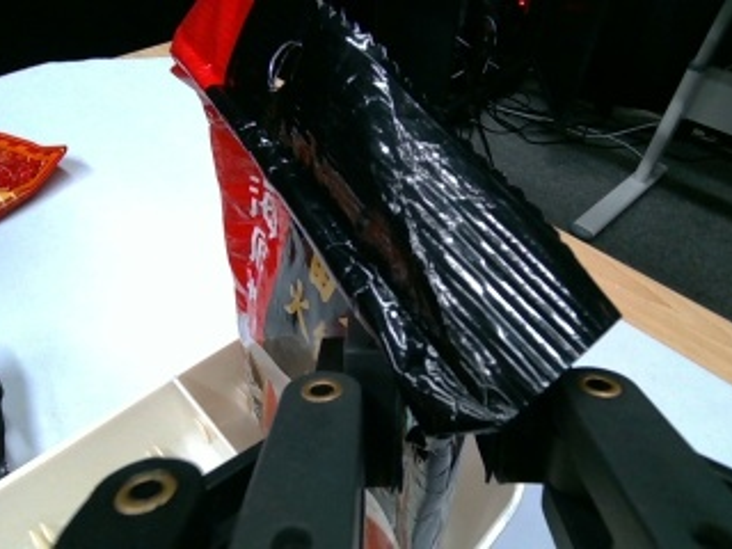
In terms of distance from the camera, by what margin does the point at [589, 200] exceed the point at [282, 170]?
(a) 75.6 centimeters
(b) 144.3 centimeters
(b) 144.3 centimeters
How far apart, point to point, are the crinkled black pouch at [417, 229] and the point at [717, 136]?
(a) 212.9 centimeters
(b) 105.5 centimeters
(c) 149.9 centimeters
(a) 212.9 centimeters
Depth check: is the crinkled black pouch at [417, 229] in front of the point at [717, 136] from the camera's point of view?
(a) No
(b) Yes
(b) Yes
